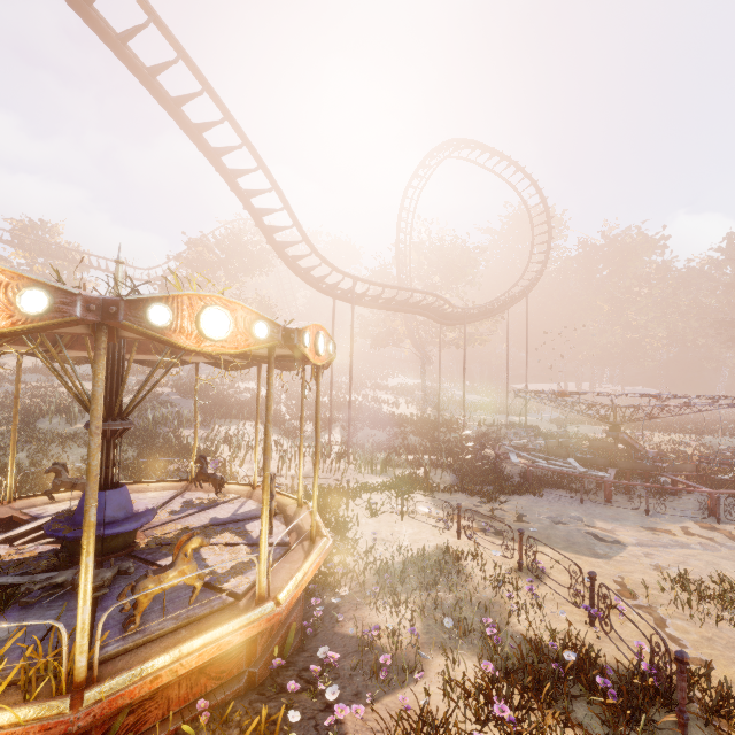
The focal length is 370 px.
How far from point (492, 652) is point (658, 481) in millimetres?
16005

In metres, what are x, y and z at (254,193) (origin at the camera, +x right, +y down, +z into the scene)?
(-4.45, -6.85, 14.46)

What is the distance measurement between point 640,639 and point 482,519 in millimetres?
5716

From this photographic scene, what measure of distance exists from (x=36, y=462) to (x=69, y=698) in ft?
47.1

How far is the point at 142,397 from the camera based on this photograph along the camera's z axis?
22.2ft

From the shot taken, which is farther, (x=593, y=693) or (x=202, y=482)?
(x=202, y=482)

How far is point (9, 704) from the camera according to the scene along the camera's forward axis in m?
3.21

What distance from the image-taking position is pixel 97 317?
338 cm

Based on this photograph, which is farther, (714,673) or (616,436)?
(616,436)

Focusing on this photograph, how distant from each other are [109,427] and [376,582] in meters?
6.34

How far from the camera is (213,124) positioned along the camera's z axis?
12.1 meters

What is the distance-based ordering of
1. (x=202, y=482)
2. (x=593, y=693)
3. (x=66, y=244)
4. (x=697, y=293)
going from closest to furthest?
(x=593, y=693) < (x=202, y=482) < (x=66, y=244) < (x=697, y=293)

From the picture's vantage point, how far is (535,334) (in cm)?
7481

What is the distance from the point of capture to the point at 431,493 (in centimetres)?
1466

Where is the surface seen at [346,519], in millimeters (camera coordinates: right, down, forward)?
(-676, 4839, 11688)

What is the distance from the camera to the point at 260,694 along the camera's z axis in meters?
4.80

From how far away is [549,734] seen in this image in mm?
4527

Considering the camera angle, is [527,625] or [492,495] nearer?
[527,625]

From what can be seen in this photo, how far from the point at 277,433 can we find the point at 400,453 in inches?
366

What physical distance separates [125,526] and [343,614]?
4.41 metres

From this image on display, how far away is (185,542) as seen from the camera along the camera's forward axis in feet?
15.1

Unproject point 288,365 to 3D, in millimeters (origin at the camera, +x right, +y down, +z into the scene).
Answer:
(-2014, -44, 9406)

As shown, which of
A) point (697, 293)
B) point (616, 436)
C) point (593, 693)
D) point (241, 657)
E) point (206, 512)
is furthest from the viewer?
point (697, 293)
